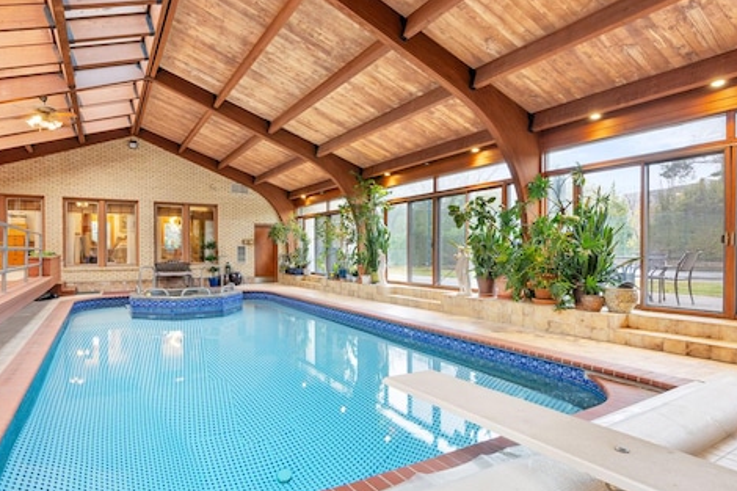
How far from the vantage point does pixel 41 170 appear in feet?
32.9

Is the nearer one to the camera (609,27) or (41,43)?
(609,27)

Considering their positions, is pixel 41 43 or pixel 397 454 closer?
pixel 397 454

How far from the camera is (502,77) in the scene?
5790 millimetres

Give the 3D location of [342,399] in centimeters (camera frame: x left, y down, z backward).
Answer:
(24, 133, -368)

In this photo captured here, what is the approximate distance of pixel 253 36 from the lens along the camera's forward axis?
241 inches

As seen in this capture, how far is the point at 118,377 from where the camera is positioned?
4038 mm

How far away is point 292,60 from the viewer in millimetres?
6472

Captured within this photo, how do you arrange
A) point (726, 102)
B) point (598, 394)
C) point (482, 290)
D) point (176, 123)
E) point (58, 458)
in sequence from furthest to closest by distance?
1. point (176, 123)
2. point (482, 290)
3. point (726, 102)
4. point (598, 394)
5. point (58, 458)

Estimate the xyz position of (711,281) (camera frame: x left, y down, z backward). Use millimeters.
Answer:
(-3803, 415, -5222)

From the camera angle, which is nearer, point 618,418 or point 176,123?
point 618,418

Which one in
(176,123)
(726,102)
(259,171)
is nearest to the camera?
(726,102)

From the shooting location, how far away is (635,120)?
226 inches

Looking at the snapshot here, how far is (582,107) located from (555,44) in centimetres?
141

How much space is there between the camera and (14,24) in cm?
480

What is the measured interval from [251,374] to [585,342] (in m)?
3.73

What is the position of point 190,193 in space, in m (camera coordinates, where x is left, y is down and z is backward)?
(5.19, -1.49, -12.05)

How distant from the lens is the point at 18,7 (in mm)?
4667

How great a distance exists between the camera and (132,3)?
527 cm

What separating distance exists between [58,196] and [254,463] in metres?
10.8

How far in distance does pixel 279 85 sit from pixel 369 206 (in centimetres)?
320

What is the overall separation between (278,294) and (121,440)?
23.9ft

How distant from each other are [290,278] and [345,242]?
292cm
